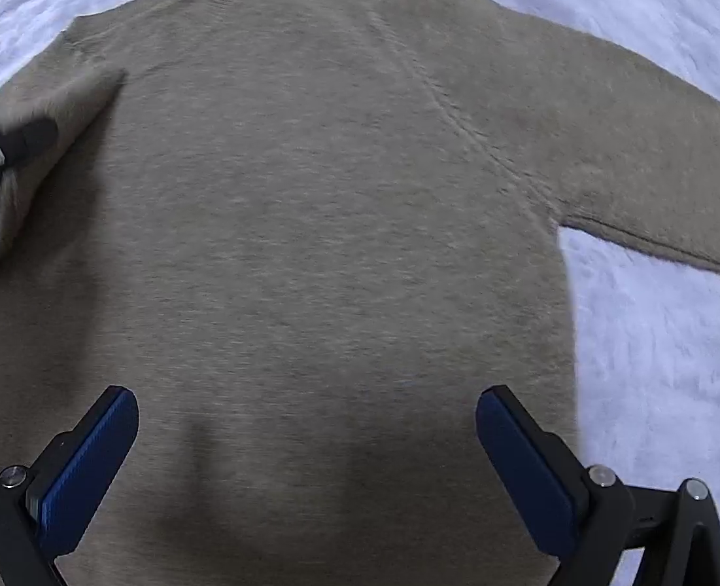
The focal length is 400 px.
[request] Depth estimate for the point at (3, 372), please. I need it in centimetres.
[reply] 12.9 cm
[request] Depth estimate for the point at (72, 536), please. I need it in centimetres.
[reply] 5.8 cm
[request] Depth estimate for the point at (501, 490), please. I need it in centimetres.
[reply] 12.1 cm
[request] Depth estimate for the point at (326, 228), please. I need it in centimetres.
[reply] 14.3 cm
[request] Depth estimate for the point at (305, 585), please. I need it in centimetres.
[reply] 11.3 cm
